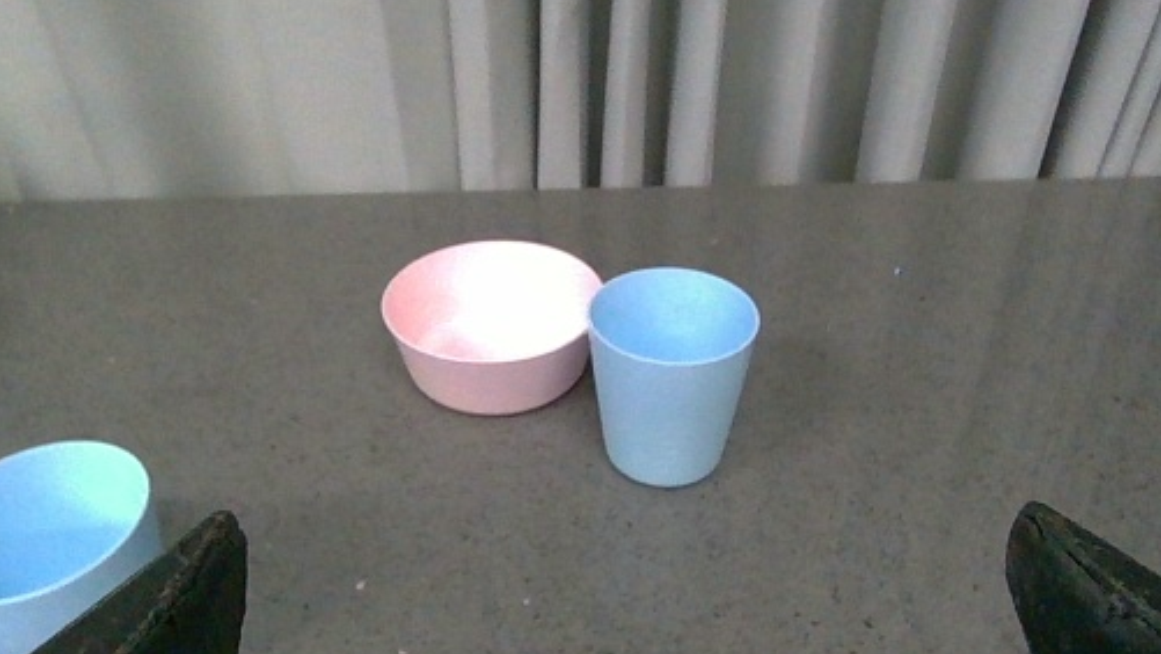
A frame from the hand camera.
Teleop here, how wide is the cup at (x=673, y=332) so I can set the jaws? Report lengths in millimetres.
66 mm.
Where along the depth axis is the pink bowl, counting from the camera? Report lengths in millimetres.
551 mm.
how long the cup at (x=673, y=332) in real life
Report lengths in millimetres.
104 mm.
